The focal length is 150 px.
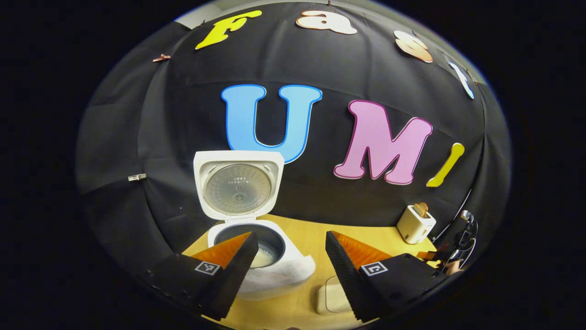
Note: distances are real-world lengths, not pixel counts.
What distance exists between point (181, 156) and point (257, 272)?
64.9cm

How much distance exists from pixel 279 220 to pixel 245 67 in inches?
30.11

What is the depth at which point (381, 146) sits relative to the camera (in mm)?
434

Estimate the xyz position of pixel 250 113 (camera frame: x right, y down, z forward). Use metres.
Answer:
(-0.140, -0.208, 0.439)

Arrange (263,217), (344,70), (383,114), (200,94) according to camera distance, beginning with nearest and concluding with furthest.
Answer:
(344,70) < (383,114) < (200,94) < (263,217)

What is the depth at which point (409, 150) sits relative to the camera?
0.417 m

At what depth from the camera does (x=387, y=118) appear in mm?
384

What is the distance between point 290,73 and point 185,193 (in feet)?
2.532

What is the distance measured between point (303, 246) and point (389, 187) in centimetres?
45.1

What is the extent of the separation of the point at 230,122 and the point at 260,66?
0.249m

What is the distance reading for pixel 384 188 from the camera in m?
0.515

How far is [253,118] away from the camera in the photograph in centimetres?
44.6

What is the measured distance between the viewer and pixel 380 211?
0.582m

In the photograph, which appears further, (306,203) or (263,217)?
(263,217)

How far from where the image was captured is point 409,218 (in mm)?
534

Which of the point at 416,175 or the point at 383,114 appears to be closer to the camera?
the point at 383,114

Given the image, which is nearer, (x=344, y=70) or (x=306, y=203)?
(x=344, y=70)

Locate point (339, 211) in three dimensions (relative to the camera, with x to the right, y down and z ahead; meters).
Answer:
(0.205, 0.211, 0.608)

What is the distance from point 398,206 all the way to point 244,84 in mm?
872

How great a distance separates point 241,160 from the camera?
34.6 centimetres

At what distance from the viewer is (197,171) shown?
300 millimetres

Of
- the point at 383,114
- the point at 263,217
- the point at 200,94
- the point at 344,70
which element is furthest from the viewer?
the point at 263,217

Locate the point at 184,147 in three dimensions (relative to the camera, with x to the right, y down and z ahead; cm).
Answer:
(-50.1, -11.5, 53.5)
